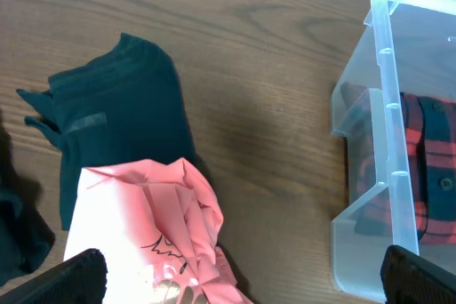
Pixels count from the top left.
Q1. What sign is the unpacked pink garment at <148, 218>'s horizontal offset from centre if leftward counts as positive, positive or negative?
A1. positive

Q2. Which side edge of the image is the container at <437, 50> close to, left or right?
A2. right

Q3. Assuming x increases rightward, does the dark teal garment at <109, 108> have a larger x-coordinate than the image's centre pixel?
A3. no

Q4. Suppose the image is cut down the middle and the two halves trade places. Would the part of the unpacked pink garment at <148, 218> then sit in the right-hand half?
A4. yes

